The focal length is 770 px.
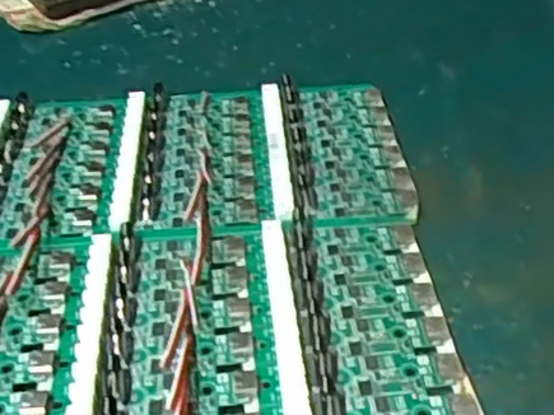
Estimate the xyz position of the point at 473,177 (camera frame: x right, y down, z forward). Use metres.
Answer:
(0.083, -0.013, 0.325)

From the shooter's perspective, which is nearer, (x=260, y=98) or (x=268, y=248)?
(x=268, y=248)

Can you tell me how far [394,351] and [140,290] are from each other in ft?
0.299

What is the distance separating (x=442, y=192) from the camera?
31.7 centimetres

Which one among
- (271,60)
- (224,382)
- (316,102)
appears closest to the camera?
(224,382)

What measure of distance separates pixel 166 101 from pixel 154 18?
105 millimetres

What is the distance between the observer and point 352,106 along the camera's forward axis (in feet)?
1.192

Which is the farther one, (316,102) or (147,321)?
(316,102)

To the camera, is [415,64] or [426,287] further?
[415,64]

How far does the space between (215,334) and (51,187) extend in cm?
10.9

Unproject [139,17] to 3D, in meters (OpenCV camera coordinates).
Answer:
(-0.080, -0.111, 0.451)

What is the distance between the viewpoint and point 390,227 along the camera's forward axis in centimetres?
29.6

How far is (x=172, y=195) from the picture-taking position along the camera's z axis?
31.5 centimetres

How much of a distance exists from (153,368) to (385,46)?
23.9 cm

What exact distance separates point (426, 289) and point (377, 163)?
3.03 inches

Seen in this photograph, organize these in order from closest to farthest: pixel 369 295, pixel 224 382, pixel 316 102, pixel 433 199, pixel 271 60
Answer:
pixel 224 382
pixel 369 295
pixel 433 199
pixel 316 102
pixel 271 60

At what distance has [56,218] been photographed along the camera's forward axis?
30.5 cm

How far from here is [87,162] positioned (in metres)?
0.334

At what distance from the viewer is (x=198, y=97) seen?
37.1 centimetres

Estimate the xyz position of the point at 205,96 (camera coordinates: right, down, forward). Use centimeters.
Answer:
(-3.4, -5.3, 37.0)

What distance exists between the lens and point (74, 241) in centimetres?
29.4

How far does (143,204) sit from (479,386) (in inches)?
5.69

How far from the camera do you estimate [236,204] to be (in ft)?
1.010
